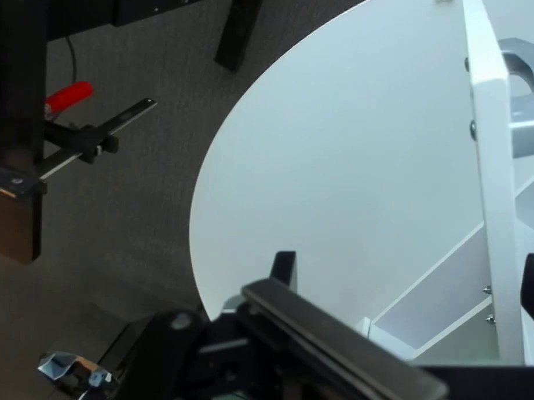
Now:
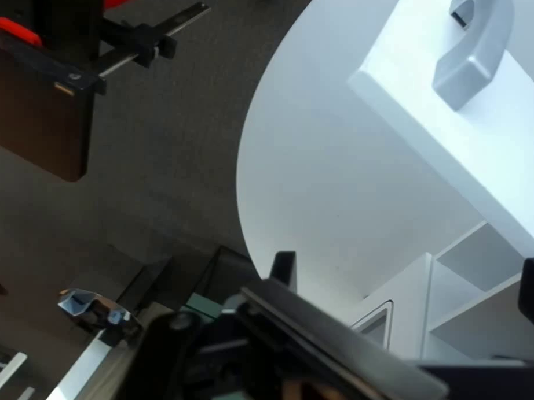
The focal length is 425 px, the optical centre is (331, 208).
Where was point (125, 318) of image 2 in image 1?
[107, 379]
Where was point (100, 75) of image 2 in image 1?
[41, 178]
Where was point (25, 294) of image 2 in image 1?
[7, 357]
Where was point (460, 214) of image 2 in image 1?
[397, 277]
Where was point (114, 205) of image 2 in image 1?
[97, 264]
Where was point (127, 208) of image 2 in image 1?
[109, 267]
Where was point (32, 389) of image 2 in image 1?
out of view
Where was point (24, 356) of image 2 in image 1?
out of view
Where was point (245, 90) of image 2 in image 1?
hidden
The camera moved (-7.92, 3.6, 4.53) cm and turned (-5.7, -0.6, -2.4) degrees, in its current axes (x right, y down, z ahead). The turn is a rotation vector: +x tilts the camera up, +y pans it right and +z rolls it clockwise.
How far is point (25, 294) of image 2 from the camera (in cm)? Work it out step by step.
In image 1: (7, 357)
Lens distortion: small
Corrected for the turn = (7, 357) rotated by (5.7, 0.6, 2.4) degrees = (18, 297)
Parallax in x = 18 - 25 = -7 px, too small to triangulate
Estimated depth: about 297.4 cm
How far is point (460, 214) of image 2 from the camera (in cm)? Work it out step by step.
In image 1: (397, 277)
Lens distortion: small
Corrected for the turn = (397, 277) rotated by (5.7, 0.6, 2.4) degrees = (399, 237)
Parallax in x = 399 - 460 = -61 px
Pixels from centre = 399 - 331 = 68 px
Depth = (focal length * move right - pixels from centre * move ahead) / parallax = (425 * (-7.92) - 68 * 4.53) / (-61) = (-3366 - 308.04) / (-61) = -3674.04 / (-61) = 60.2 cm
